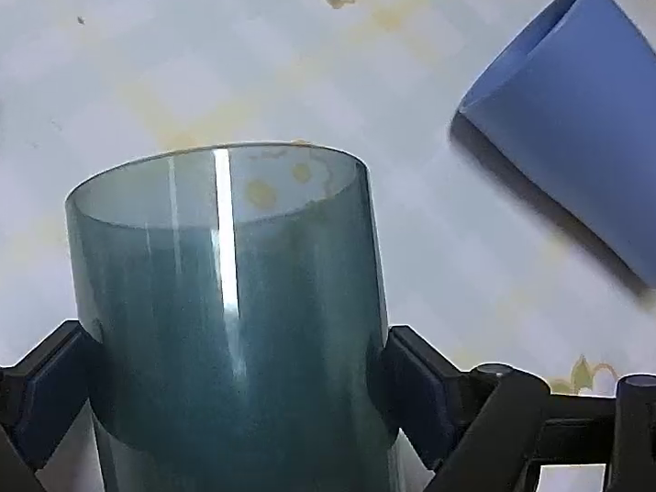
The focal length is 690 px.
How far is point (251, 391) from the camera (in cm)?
11.3
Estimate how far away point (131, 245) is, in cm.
12.0
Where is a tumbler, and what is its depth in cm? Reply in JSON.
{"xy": [228, 343], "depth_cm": 11.4}
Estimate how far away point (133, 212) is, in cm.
12.2
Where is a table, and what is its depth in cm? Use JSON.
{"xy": [137, 31], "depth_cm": 22.3}
